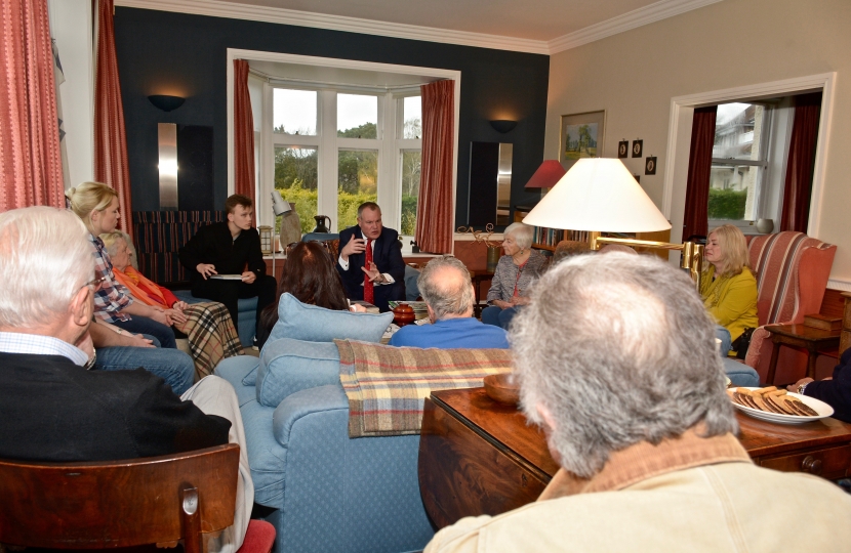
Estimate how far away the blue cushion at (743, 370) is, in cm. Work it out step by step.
Opposite edges: (724, 370), (759, 375)
Physical span ≈ 13.2 cm
Span in the image = √((759 - 724)² + (375 - 370)²) = 35 px
Focal length ≈ 620 px
Depth = focal length × physical span / span in the image = 620 × 13.2 / 35 = 233.8 cm
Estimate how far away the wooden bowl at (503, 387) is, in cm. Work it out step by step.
Opposite edges: (484, 388), (519, 388)
Physical span ≈ 9.4 cm
Span in the image = 519 - 484 = 35 px
Depth = focal length × physical span / span in the image = 620 × 9.4 / 35 = 166.5 cm
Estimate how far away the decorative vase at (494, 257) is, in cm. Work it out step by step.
Opposite edges: (494, 246), (493, 273)
Physical span ≈ 28.0 cm
Span in the image = √((494 - 493)² + (273 - 246)²) = 27 px
Depth = focal length × physical span / span in the image = 620 × 28.0 / 27 = 643.0 cm
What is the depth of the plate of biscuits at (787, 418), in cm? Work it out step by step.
Opposite edges: (730, 397), (834, 411)
Physical span ≈ 29.0 cm
Span in the image = √((834 - 730)² + (411 - 397)²) = 105 px
Depth = focal length × physical span / span in the image = 620 × 29.0 / 105 = 171.2 cm
